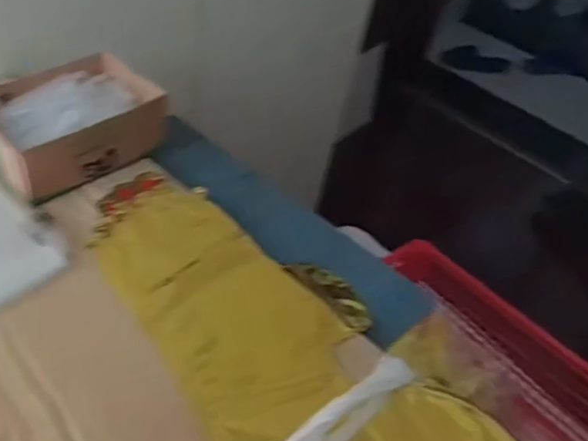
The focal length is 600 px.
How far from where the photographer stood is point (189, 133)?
2.422 feet

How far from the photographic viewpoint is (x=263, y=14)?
1631 mm

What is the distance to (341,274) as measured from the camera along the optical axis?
2.053 feet

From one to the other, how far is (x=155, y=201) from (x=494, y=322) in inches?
24.88

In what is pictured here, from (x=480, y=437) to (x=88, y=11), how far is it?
0.712 metres

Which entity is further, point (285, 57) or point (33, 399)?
point (285, 57)

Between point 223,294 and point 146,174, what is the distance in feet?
0.640

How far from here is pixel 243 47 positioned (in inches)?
64.61

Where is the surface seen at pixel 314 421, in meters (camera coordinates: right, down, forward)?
(0.014, 0.153, 0.460)

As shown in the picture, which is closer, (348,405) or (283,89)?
(348,405)

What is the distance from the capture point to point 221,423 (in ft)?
1.492

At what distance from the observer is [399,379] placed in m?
0.500

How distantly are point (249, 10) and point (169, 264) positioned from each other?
1258 mm

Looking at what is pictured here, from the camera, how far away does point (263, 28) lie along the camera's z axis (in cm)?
162.4

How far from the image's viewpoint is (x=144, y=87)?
2.261ft

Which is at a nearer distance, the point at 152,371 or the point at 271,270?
the point at 152,371

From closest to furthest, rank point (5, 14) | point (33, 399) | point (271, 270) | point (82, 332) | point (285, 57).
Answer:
point (33, 399) → point (82, 332) → point (271, 270) → point (5, 14) → point (285, 57)

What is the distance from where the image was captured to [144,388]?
46.4 cm

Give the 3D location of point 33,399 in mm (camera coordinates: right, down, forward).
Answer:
(-203, 140, 438)

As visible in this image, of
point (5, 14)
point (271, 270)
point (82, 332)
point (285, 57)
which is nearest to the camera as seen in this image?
point (82, 332)

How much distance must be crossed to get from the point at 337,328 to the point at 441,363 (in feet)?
1.737

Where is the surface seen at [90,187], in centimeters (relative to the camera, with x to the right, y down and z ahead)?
(-22.0, -3.6, 62.5)

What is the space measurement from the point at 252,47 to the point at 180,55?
0.699 meters
